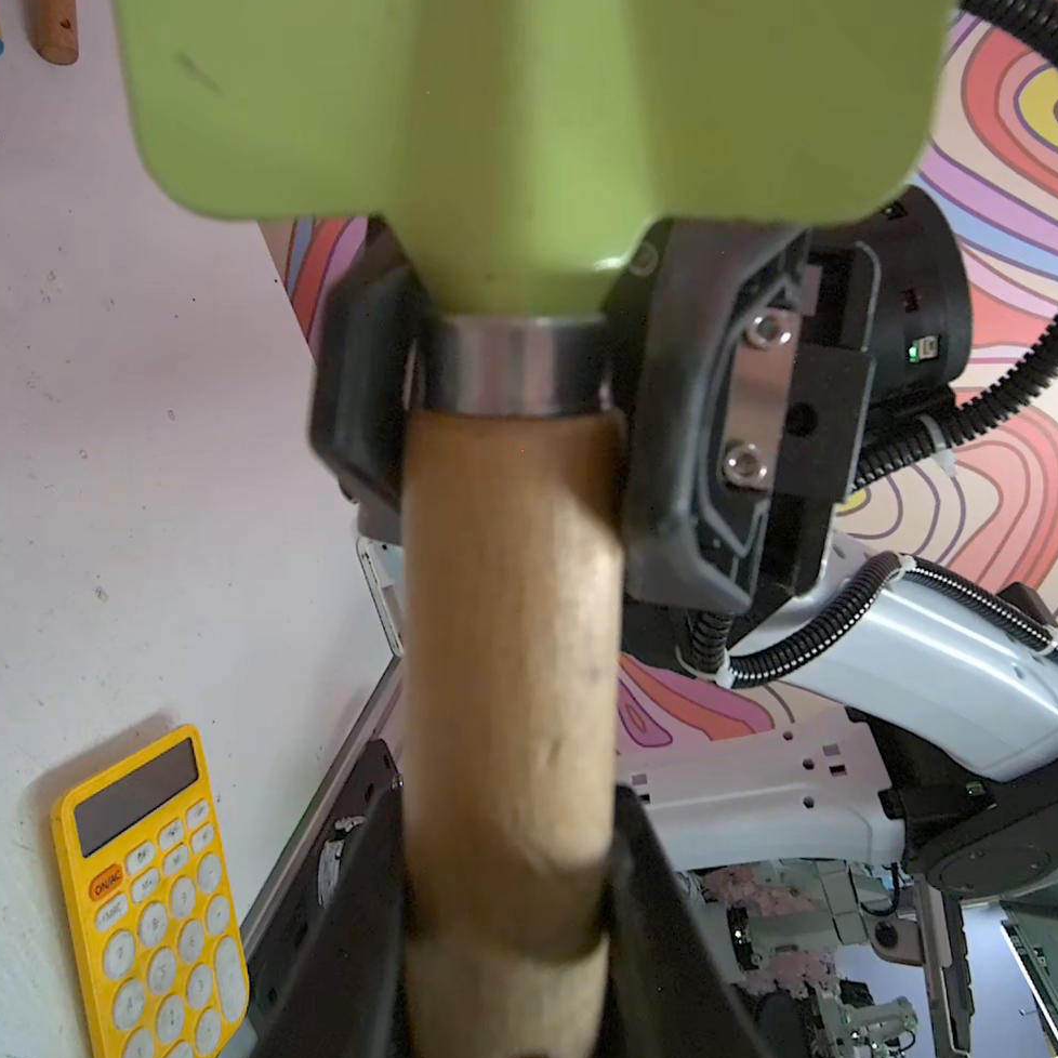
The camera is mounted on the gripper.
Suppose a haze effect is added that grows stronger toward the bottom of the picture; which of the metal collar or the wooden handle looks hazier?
the wooden handle
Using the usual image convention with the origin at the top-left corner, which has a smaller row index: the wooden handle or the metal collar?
the metal collar
